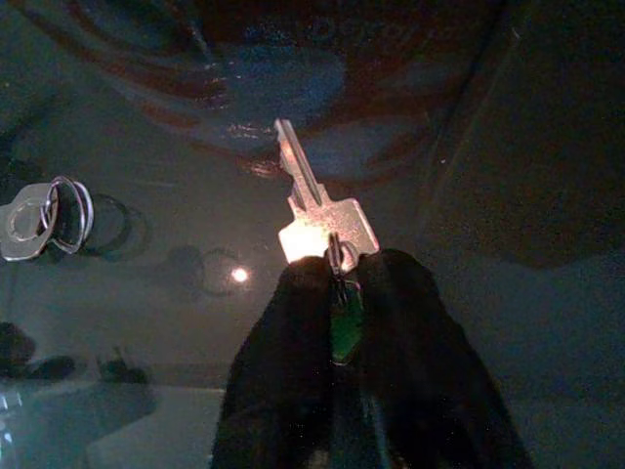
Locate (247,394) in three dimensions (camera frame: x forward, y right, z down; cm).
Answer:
(6.2, -1.0, 2.6)

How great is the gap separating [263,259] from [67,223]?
0.064 meters

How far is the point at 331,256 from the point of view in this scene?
107 millimetres

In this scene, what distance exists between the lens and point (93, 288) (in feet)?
0.388

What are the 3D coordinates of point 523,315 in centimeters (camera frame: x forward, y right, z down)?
(10.4, 5.7, 2.3)

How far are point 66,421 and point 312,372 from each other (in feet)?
0.292

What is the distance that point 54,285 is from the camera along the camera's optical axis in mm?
120

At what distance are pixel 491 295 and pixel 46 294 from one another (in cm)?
12.9

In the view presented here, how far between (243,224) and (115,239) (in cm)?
4.1

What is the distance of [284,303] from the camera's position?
76mm

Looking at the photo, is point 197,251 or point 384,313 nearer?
point 384,313

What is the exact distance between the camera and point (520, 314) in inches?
4.11

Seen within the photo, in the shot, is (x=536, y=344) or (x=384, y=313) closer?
(x=384, y=313)

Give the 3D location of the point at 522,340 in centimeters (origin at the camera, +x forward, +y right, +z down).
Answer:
(10.2, 5.5, 2.9)

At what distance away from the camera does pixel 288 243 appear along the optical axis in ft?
0.352

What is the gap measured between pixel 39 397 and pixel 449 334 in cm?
11.4

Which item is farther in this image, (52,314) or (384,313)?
(52,314)

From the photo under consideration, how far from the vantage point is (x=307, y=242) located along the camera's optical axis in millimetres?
108

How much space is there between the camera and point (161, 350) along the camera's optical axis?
4.35 inches

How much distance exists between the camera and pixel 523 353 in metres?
0.101

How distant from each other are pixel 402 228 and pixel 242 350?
0.059 meters
